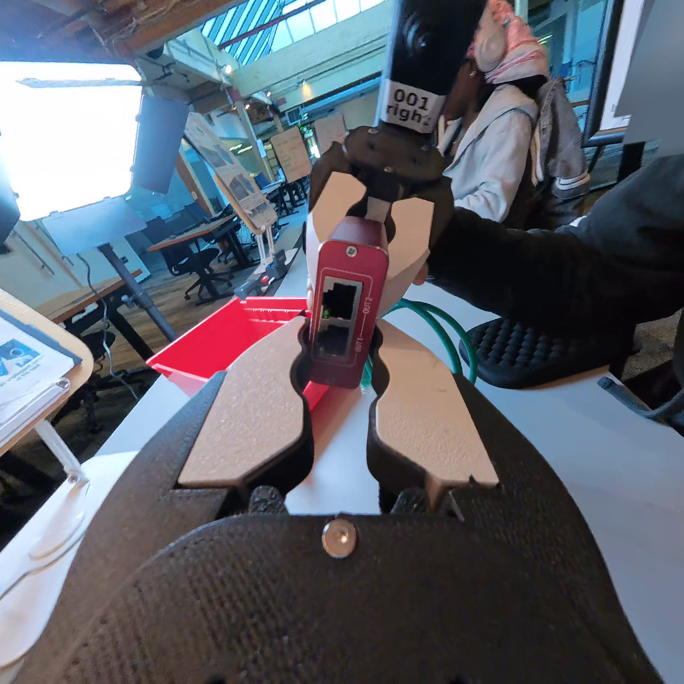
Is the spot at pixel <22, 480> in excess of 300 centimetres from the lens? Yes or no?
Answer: no
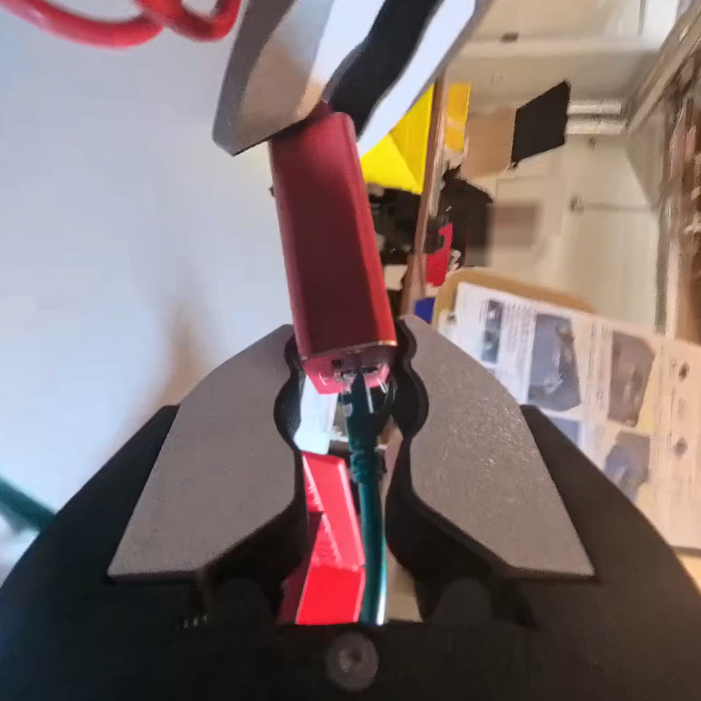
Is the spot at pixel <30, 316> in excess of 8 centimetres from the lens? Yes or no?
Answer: yes
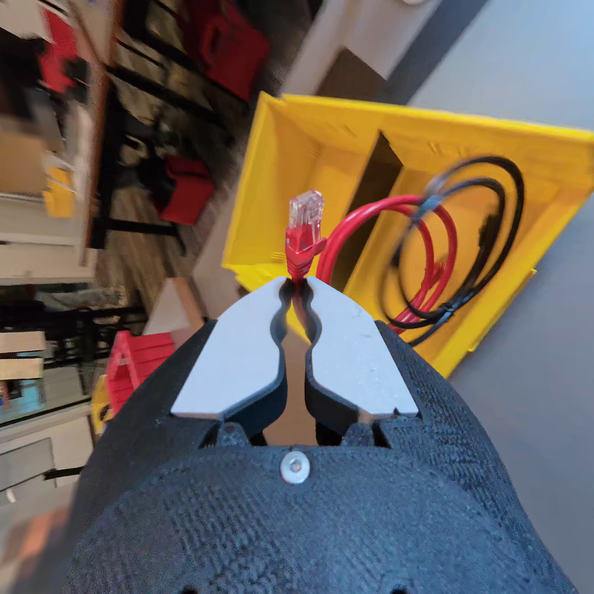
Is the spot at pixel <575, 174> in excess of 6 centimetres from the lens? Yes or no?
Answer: yes
